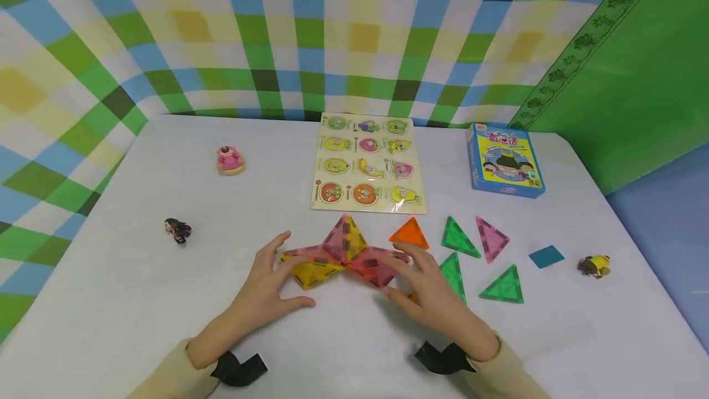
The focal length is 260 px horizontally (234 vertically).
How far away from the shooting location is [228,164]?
1.634 ft

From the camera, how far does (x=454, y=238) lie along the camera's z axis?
47.4cm

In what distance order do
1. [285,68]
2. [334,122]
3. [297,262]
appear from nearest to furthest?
1. [297,262]
2. [285,68]
3. [334,122]

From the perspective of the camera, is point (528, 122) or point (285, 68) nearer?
point (285, 68)

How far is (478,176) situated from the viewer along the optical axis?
20.92 inches

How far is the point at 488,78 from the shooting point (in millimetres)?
546

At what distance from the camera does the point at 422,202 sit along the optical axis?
50.8 cm

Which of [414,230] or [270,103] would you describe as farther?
[270,103]

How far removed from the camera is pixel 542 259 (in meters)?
0.455

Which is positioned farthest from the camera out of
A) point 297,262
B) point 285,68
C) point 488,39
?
point 285,68

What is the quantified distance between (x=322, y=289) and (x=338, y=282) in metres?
0.029

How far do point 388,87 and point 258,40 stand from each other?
0.273m

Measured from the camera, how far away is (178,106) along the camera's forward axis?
604mm

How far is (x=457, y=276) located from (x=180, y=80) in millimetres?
698

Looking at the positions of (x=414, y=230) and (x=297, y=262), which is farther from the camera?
(x=414, y=230)

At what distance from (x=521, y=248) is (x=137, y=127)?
0.825 meters

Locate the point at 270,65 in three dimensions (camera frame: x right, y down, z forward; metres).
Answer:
(-0.166, -0.312, 0.541)

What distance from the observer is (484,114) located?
0.633m

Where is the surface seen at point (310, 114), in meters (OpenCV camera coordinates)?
(-0.098, -0.240, 0.657)

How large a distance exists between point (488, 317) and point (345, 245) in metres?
0.248

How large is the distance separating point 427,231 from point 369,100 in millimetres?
361

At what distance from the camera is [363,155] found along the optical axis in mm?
565

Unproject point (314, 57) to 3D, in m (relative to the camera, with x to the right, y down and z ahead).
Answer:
(-0.072, -0.322, 0.529)
